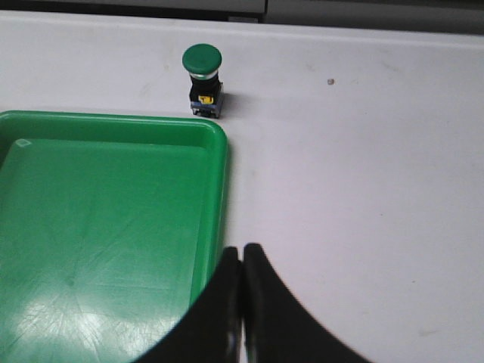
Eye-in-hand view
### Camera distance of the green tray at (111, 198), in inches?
14.4 in

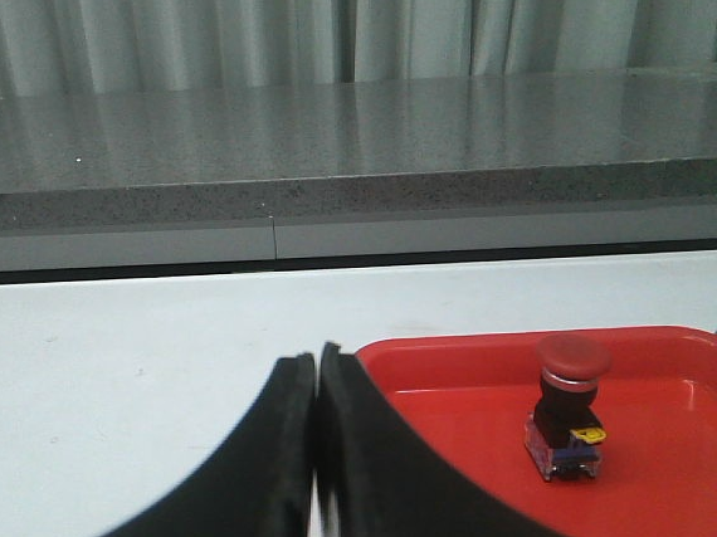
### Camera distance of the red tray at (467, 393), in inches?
17.0 in

